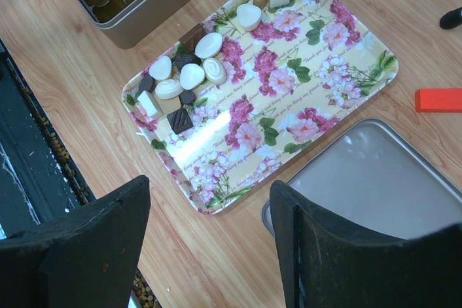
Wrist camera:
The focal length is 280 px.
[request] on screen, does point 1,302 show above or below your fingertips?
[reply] Point 1,302 appears below the fingertips in the 2D image.
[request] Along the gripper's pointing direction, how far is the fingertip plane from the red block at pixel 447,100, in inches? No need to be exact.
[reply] Along the gripper's pointing direction, the red block at pixel 447,100 lies ahead of the fingertips by 6 in.
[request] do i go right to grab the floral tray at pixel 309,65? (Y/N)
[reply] Y
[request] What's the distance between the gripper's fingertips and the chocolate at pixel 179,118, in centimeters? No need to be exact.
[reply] Right now, the chocolate at pixel 179,118 is 22 cm from the gripper tips.
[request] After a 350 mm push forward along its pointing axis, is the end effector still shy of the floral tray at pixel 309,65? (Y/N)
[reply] N
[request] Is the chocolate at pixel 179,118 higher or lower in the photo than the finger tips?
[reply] In the photo, the chocolate at pixel 179,118 appears higher than the finger tips.
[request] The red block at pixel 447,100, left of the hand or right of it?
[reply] In this image, the red block at pixel 447,100 sits on the gripper's right.
